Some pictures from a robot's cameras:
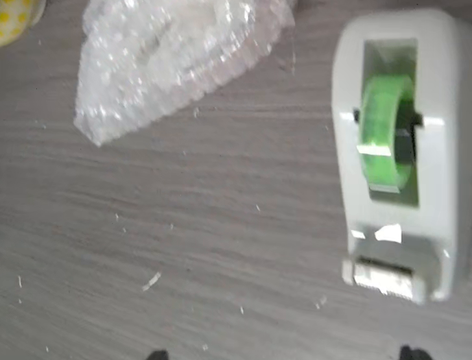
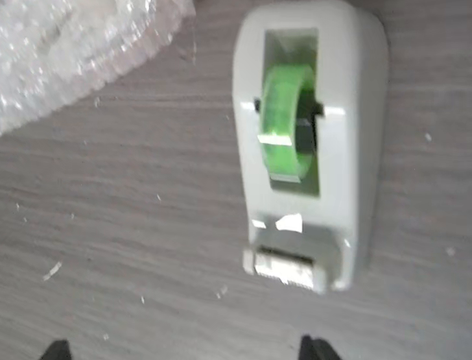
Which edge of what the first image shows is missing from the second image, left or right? left
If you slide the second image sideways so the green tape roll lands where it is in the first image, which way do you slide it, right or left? right
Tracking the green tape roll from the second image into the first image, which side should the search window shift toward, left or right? right
